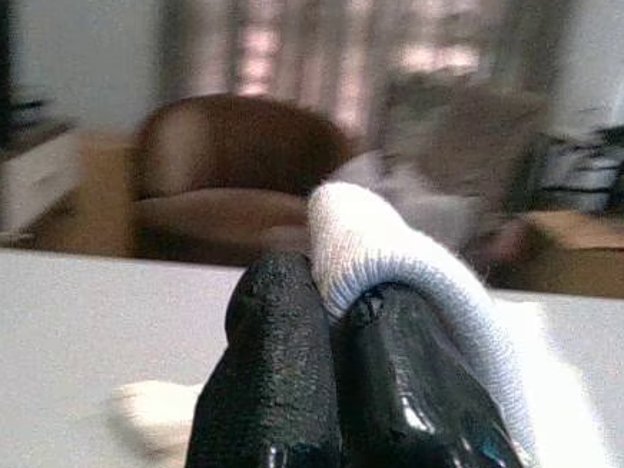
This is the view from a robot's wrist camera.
what's the gap in depth from point (331, 392) to point (587, 457)
Measure in cm.
=> About 33.9 cm.
Find the distance between point (587, 457) and the fabric near (400, 259). Measure in cm.
=> About 39.7 cm.
Depth reading at point (418, 249), in cm?
=> About 8.2 cm.
